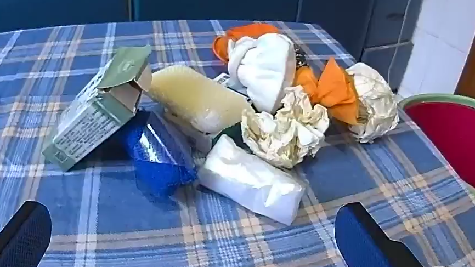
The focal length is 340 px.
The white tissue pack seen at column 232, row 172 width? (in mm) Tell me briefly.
About 32mm across.
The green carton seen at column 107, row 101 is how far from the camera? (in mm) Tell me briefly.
Roughly 203mm.
